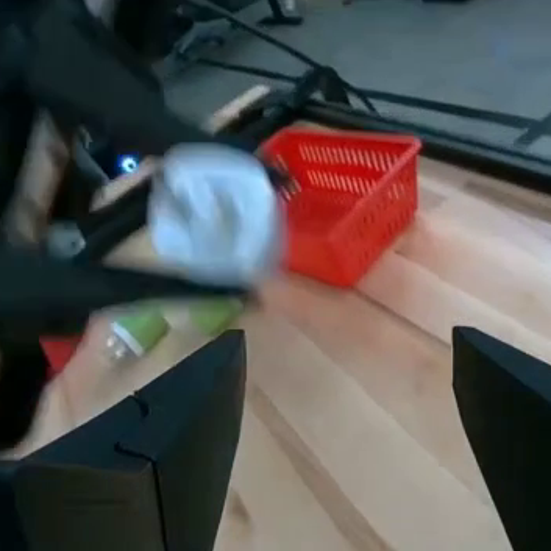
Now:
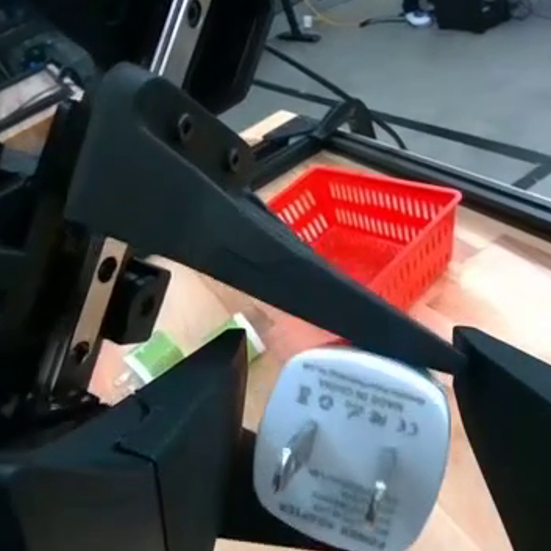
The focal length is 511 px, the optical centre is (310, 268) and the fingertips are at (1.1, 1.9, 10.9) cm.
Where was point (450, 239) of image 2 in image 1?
[413, 188]
